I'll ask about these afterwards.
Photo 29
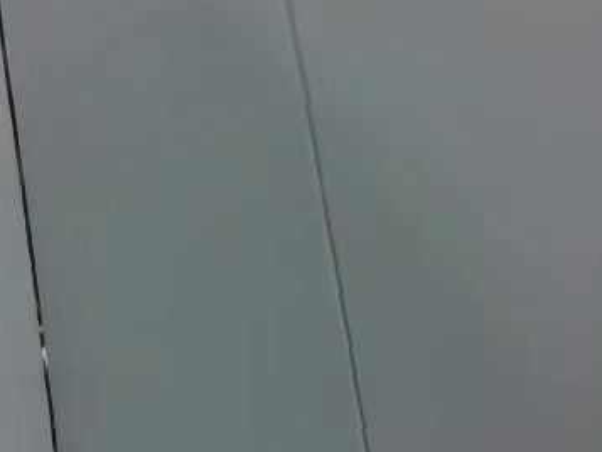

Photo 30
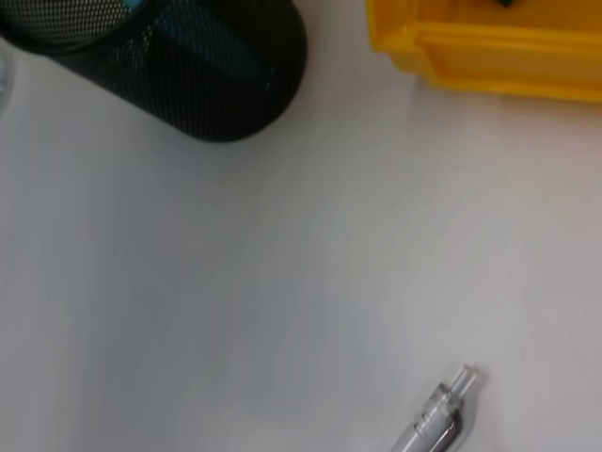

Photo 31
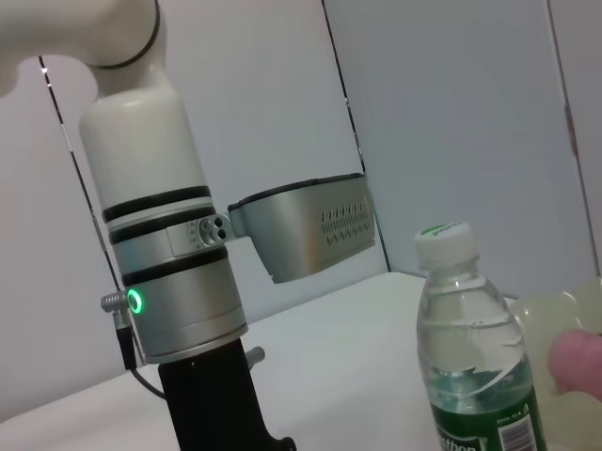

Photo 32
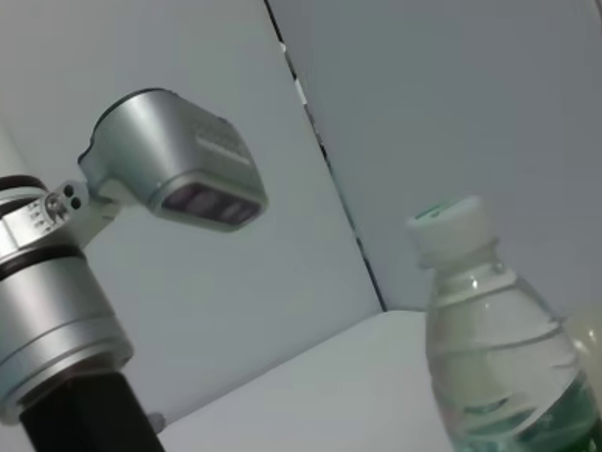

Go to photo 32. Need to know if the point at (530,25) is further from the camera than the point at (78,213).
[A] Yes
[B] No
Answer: [A]
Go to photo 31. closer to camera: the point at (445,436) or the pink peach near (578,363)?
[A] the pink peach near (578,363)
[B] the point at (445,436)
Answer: [B]
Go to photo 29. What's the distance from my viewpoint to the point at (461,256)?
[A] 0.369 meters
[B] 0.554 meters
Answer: [B]
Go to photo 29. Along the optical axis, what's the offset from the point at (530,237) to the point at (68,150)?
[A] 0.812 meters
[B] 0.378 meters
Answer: [B]
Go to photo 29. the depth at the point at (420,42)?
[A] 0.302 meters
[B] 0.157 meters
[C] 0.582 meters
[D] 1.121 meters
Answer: [C]
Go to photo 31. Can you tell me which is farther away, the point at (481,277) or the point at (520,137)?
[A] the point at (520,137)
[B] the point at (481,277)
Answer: [A]
